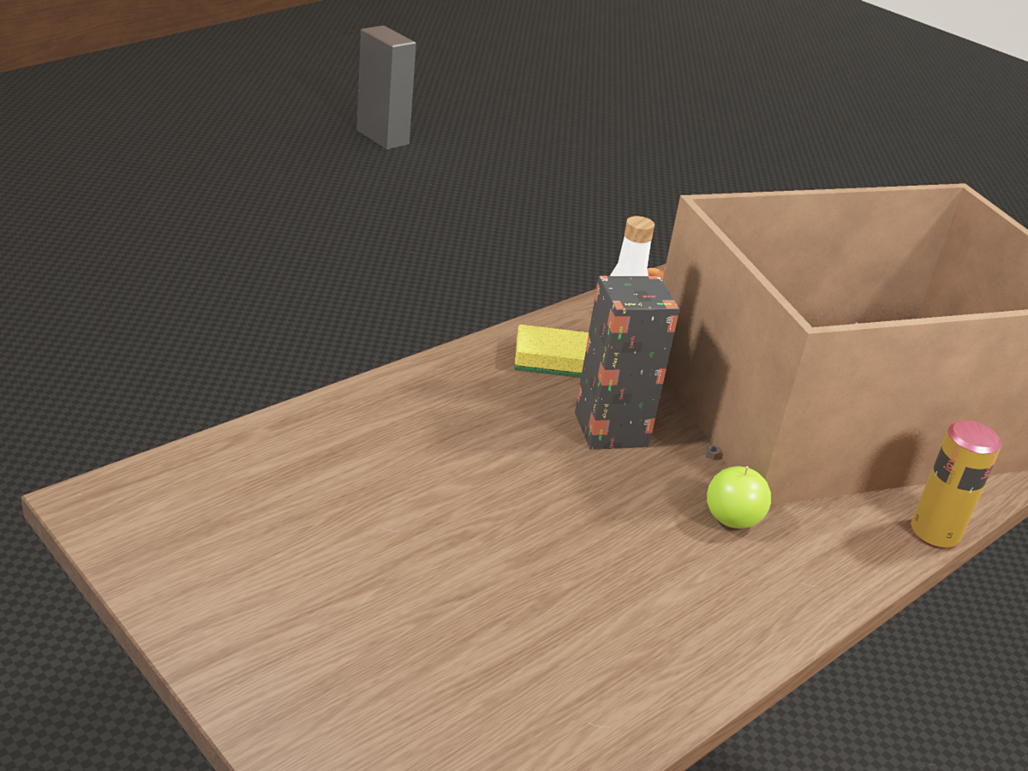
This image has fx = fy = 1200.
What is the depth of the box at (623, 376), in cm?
134.4
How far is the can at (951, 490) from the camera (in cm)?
129.2
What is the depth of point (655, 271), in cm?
153.2
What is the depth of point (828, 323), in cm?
156.9
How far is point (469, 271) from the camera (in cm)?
342.8
